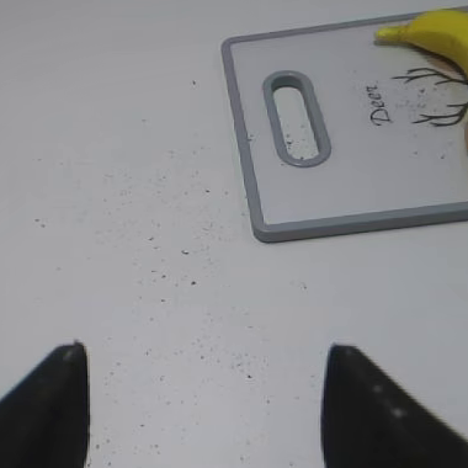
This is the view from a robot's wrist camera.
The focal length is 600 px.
Straight-line range from the fingertips to the cutting board at pixel (339,205): 31.4 cm.
